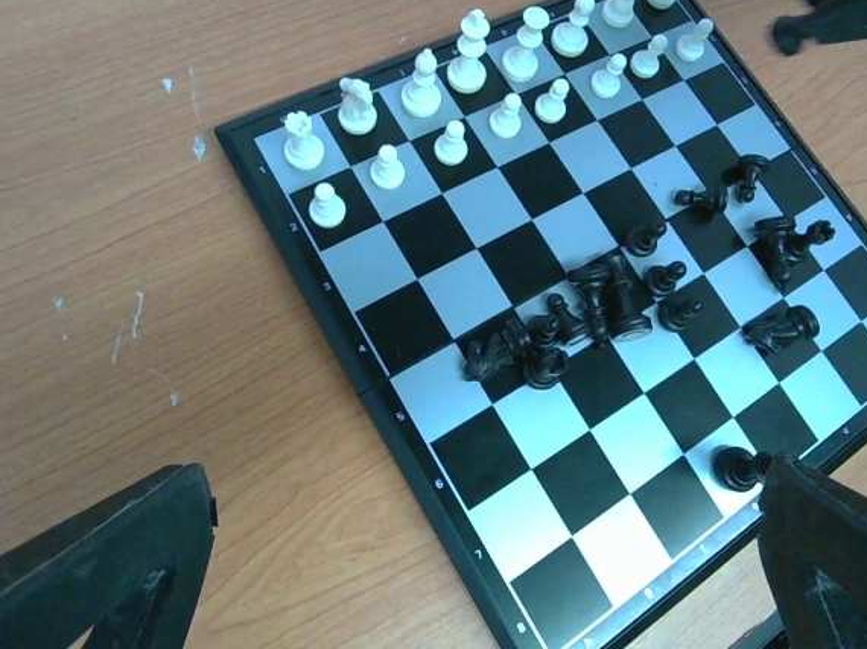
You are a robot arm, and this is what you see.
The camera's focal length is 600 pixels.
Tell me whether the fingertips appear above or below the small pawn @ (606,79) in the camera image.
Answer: below
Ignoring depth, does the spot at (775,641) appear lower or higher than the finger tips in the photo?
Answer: lower
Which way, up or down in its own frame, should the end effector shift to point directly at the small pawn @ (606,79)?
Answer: up
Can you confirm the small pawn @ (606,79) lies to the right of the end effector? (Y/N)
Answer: Y
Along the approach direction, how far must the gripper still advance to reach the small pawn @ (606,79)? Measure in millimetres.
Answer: 254 mm
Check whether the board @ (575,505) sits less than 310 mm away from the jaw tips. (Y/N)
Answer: Y
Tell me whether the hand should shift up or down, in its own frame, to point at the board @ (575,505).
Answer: down
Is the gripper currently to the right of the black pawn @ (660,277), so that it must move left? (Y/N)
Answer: N
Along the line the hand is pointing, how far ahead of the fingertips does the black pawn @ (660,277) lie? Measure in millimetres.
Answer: 185 mm
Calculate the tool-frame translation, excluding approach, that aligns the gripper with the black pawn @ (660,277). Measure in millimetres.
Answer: right: 83 mm, down: 42 mm
